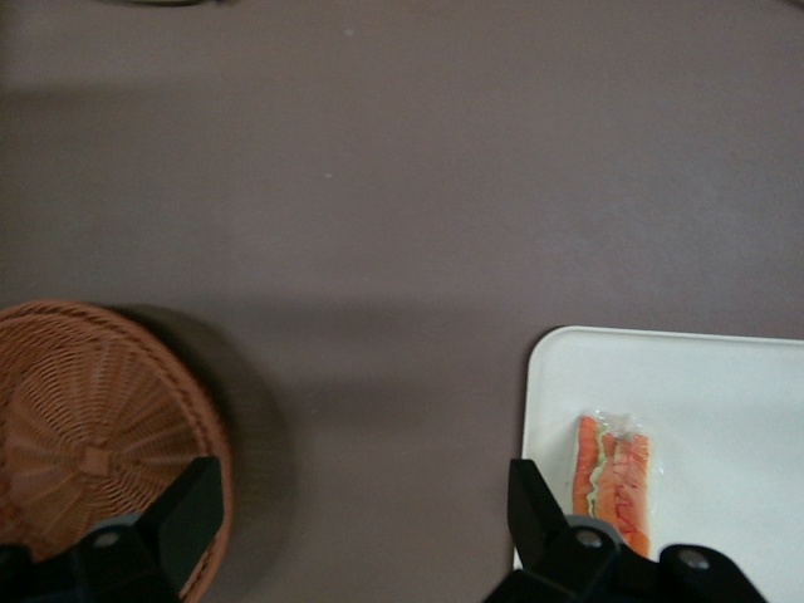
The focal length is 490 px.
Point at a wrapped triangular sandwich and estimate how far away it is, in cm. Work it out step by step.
Location: (613, 466)
Opposite edges: (573, 485), (647, 486)
Apparent size = sqrt((647 - 573)^2 + (486 - 485)^2) = 74 px
True size: about 4.7 cm
Distance from the camera = focal length * true size / apparent size = 490 * 4.7 / 74 = 31.1 cm
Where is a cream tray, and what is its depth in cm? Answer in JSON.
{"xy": [704, 378], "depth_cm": 36.0}
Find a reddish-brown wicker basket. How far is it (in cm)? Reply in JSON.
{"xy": [88, 429], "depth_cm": 42.6}
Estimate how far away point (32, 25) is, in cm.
42.7
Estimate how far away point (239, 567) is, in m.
0.44
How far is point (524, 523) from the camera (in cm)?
12.5
